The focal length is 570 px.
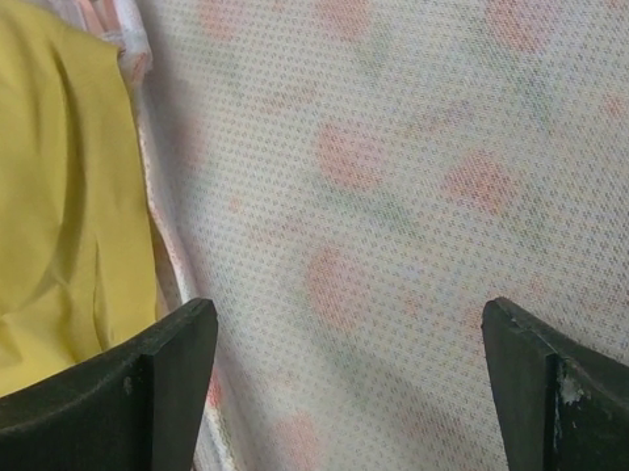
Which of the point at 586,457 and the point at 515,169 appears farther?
the point at 515,169

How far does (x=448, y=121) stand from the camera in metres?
0.174

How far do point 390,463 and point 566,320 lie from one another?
6.7 centimetres

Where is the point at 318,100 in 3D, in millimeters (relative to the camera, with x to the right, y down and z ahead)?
(2, -46, 196)

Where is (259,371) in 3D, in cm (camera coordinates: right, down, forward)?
(-1.8, 4.6, 19.2)

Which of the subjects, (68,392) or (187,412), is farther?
(187,412)

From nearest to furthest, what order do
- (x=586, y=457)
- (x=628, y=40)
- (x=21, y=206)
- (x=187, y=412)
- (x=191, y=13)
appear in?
(x=586, y=457) < (x=187, y=412) < (x=628, y=40) < (x=21, y=206) < (x=191, y=13)

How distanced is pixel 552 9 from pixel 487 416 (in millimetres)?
121

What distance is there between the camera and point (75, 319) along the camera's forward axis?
0.651ft

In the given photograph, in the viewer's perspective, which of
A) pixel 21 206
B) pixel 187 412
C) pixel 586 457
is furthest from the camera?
pixel 21 206

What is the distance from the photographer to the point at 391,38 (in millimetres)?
186

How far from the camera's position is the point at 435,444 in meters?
0.163

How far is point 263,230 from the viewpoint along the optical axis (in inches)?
7.81

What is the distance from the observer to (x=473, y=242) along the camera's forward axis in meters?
0.166

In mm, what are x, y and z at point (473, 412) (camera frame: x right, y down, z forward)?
(46, 51, 159)

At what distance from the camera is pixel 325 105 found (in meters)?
0.194

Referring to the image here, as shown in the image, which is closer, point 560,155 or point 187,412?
point 187,412

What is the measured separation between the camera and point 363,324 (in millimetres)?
178

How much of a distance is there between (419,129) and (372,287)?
5.2 centimetres

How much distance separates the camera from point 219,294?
0.663 ft

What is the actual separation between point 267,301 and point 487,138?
0.089 meters

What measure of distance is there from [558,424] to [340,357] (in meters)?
0.094

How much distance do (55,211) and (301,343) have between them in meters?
0.094
